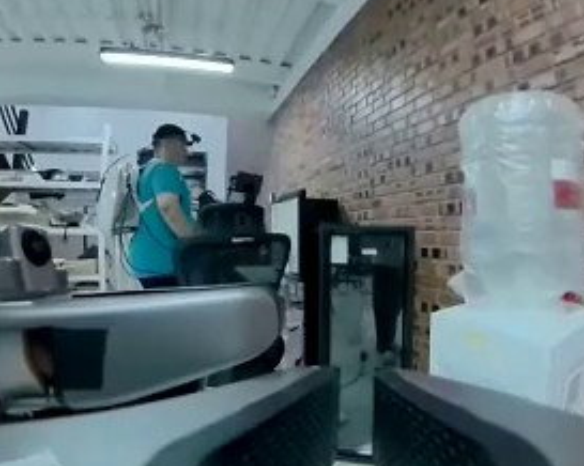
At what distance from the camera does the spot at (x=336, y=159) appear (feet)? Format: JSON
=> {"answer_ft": 6.9}
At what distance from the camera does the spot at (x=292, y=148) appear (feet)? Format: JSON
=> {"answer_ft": 10.1}
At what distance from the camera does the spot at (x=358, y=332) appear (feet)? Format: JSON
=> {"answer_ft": 4.0}
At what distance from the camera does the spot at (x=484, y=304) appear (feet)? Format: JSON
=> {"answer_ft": 1.9}
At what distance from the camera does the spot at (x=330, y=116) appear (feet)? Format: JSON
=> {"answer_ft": 7.2}
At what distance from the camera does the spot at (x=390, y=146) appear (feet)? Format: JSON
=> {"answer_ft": 4.9}
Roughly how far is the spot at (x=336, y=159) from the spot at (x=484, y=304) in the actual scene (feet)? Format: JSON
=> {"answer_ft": 5.4}
